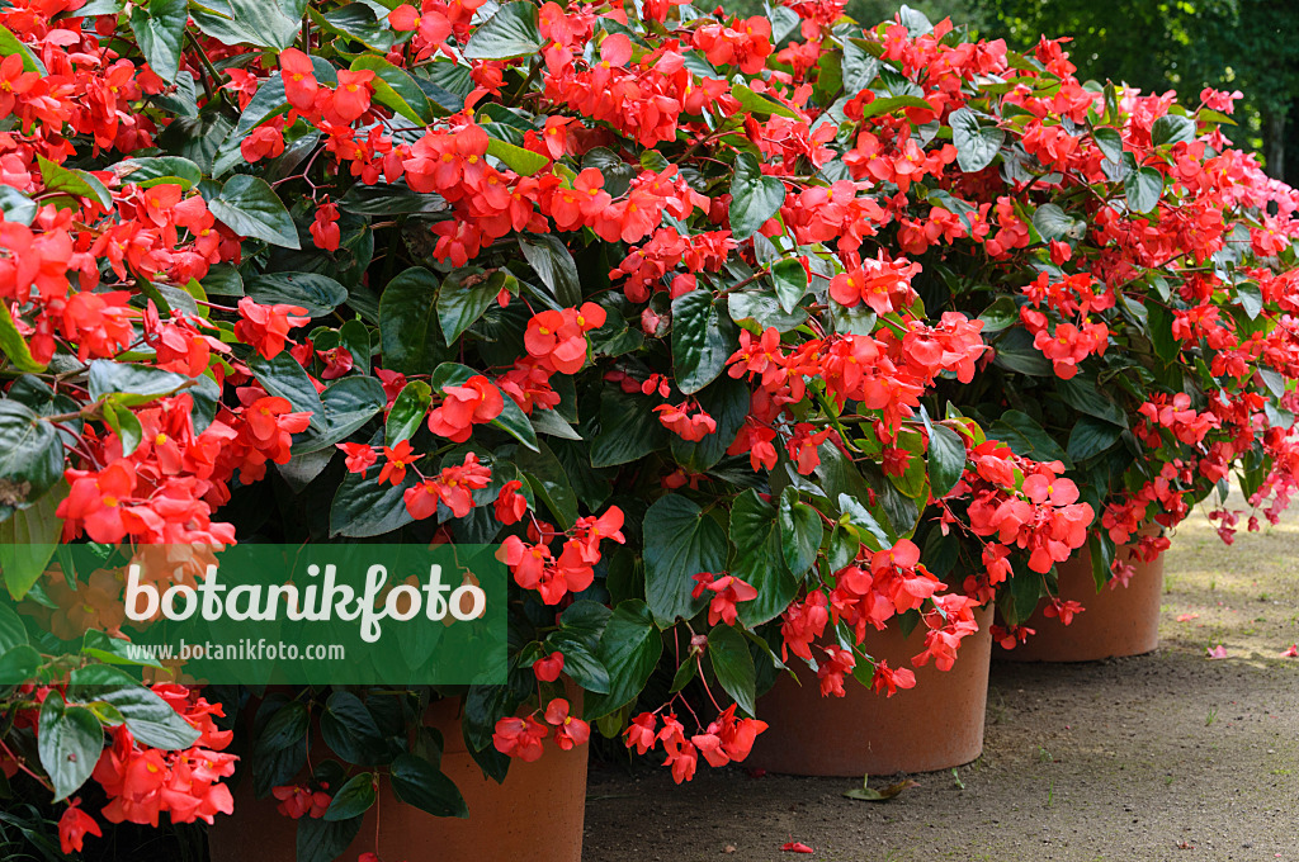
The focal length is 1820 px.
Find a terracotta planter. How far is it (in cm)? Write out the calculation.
Location: (881, 719)
Endpoints: (754, 751), (985, 688)
Apparent span = √((985 − 754)² + (751 − 688)²) = 239 px
Actual span ≈ 38.0 cm
Depth = focal length × actual span / apparent span = 1820 × 38.0 / 239 = 289.4 cm
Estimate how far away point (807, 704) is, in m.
2.871
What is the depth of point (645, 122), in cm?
193.8
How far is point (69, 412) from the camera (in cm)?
160.5
